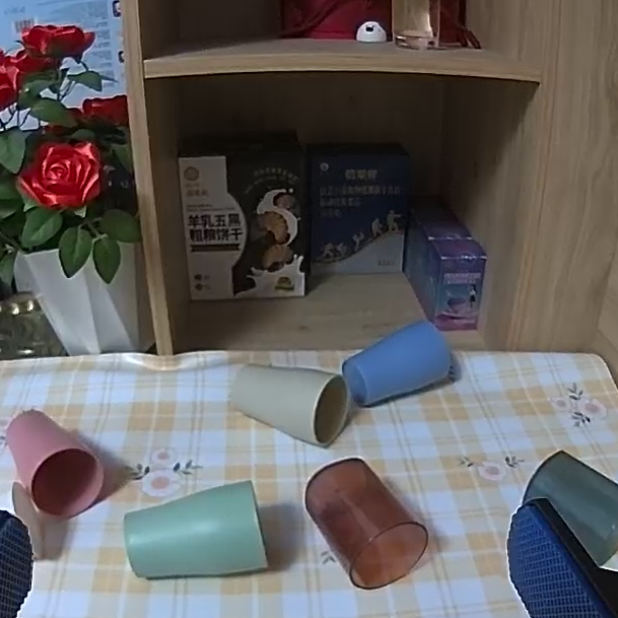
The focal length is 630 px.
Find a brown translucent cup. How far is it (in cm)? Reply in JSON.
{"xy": [366, 525], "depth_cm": 45.0}
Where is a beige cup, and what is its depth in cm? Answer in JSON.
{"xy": [299, 401], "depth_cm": 59.4}
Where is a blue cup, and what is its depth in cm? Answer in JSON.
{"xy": [412, 359], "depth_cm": 65.9}
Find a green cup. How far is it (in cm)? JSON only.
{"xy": [209, 534], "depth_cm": 45.5}
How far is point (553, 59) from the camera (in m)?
0.558
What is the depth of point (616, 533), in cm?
44.5
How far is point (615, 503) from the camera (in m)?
0.446
